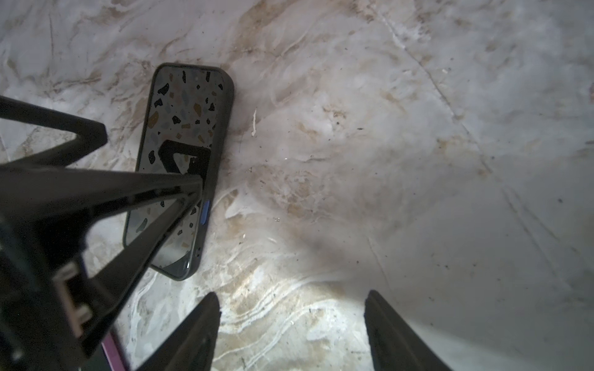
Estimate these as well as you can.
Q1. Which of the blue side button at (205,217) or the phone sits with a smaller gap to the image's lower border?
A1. the blue side button

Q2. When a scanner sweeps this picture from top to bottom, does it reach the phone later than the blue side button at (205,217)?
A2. no

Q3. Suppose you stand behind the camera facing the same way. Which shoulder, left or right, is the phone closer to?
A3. left

